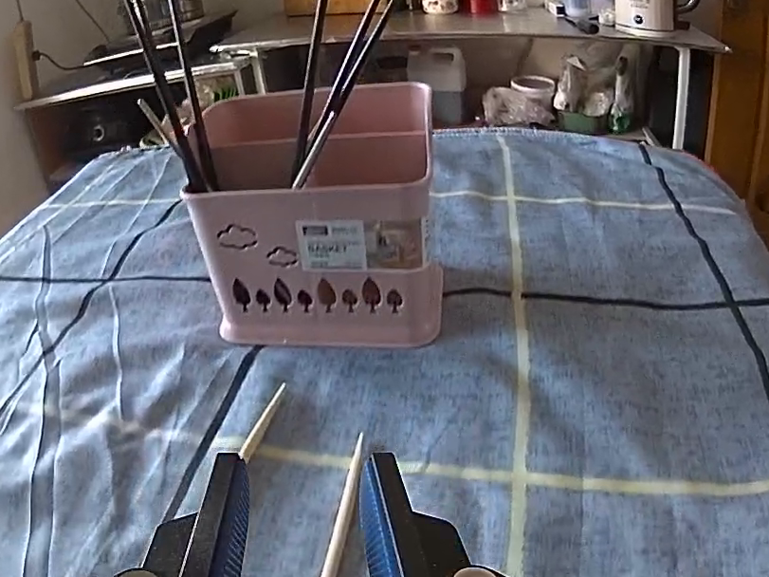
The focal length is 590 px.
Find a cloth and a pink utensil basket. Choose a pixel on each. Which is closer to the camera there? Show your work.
Cloth: at (627, 423), depth ≈ 27.4 cm
Pink utensil basket: at (332, 265), depth ≈ 34.3 cm
Depths: 27.4 < 34.3
Closer to the camera: cloth
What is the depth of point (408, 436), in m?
0.302
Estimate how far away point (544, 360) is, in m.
0.323
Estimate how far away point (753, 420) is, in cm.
25.2
